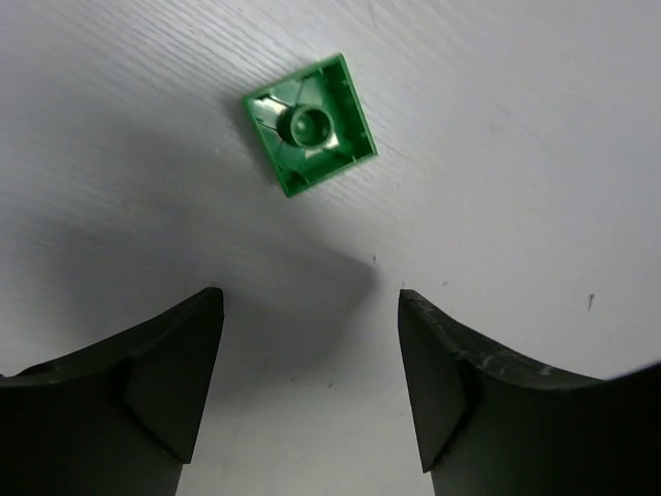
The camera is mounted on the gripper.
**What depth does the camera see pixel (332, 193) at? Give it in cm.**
I'd say 15.1 cm.

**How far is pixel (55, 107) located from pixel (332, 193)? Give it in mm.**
Close to 92 mm.

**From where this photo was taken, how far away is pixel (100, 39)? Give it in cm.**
11.8 cm, roughly.

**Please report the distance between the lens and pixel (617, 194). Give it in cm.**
Roughly 18.9 cm from the viewpoint.

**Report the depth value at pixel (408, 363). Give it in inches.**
Maybe 5.1 in.

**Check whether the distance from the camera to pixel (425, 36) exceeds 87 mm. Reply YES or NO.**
YES

